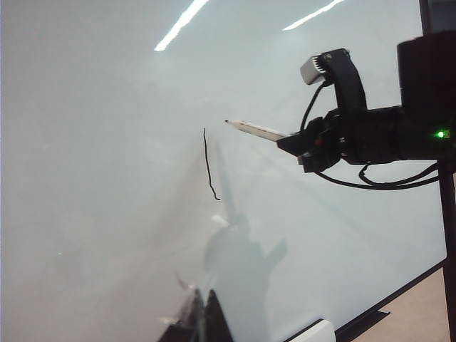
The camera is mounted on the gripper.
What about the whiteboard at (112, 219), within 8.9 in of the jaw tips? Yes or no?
no

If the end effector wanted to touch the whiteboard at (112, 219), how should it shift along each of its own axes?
left 6.5 in; down 8.0 in; forward 12.0 in

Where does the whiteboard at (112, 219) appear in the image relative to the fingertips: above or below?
above

